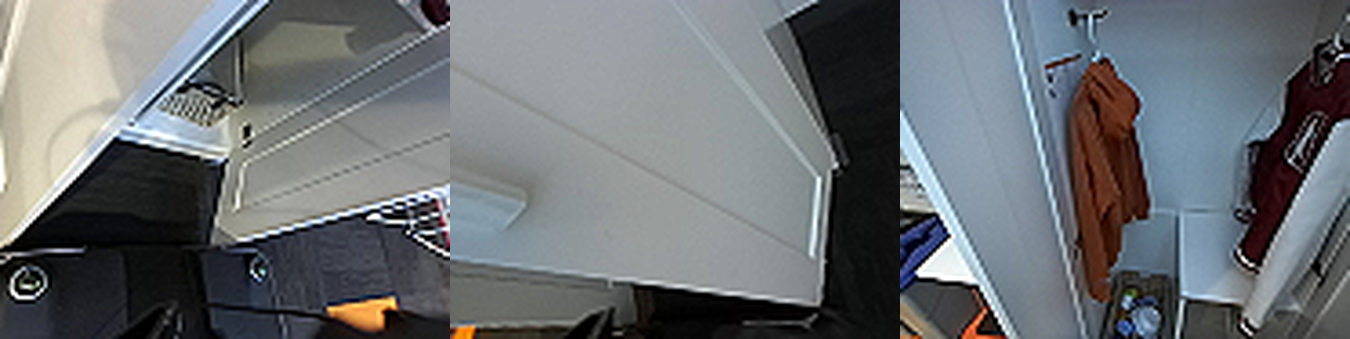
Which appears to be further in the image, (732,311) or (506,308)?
(732,311)

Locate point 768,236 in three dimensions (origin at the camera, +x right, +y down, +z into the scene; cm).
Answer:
(16.0, 11.4, 54.4)

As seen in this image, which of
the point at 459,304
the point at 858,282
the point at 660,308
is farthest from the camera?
the point at 660,308

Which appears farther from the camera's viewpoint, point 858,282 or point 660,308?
point 660,308

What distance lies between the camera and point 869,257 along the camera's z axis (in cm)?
81.3

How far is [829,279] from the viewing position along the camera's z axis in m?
0.85

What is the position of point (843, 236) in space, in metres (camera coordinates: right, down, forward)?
(0.454, 0.179, 0.861)

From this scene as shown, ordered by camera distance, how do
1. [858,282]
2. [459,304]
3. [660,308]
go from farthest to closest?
1. [660,308]
2. [858,282]
3. [459,304]

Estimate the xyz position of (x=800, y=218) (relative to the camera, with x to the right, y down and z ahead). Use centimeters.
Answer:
(27.5, 10.6, 69.7)

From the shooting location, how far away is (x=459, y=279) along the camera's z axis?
2.162ft

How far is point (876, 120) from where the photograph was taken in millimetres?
907

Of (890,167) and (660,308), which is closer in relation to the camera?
(890,167)

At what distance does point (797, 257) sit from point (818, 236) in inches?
6.24

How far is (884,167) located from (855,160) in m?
0.07

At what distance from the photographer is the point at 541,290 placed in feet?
2.69

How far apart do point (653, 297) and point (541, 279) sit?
44.6 centimetres

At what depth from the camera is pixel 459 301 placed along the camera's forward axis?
65.4cm

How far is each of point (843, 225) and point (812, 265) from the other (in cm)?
20.0

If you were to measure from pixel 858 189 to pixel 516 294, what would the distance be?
93.7cm

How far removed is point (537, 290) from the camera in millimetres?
811

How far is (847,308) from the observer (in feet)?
2.65

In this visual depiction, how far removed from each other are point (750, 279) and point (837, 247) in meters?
0.50

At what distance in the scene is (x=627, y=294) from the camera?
1091 millimetres
